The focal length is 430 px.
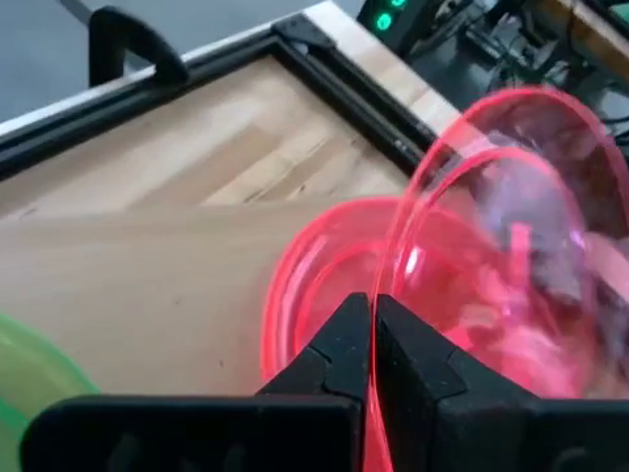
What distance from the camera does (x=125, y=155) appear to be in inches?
14.05

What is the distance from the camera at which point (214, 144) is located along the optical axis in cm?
39.9

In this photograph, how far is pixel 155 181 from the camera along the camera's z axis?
1.166 ft

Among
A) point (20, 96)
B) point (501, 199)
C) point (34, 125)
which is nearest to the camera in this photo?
point (501, 199)

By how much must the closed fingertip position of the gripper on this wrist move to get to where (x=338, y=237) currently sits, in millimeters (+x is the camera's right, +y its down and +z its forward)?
(-5, -19, 82)

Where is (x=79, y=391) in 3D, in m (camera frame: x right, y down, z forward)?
(-0.072, 0.048, 0.132)

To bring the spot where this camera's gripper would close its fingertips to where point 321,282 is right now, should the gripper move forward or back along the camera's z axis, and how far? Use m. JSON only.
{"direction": "forward", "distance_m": 0.073}

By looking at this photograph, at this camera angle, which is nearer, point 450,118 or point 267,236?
point 267,236

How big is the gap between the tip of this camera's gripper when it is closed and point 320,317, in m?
0.07

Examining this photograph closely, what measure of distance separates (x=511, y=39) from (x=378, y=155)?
8.533 feet

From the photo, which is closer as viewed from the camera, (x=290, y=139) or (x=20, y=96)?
(x=290, y=139)

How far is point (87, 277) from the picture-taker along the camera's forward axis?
0.15m

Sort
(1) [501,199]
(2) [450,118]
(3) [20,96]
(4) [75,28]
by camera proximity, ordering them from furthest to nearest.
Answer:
(4) [75,28]
(3) [20,96]
(2) [450,118]
(1) [501,199]

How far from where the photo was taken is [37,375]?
0.13m

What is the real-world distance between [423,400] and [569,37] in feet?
4.72

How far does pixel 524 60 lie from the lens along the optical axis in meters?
2.37

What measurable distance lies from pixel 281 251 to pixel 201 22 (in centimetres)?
205.2

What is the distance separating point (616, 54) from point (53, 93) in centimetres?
168.4

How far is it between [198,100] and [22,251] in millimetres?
301

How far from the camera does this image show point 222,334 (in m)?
0.16

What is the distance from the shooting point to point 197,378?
150 mm

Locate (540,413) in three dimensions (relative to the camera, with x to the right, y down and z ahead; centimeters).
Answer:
(1.9, 1.5, 3.5)

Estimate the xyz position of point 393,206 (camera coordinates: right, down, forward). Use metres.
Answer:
(0.040, -0.015, 0.211)

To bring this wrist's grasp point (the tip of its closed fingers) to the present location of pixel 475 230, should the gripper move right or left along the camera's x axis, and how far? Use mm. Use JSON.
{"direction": "right", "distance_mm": 44}

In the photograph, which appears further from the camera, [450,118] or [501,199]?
[450,118]

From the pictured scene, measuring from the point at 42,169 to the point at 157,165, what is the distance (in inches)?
3.22

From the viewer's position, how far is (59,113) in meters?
0.34
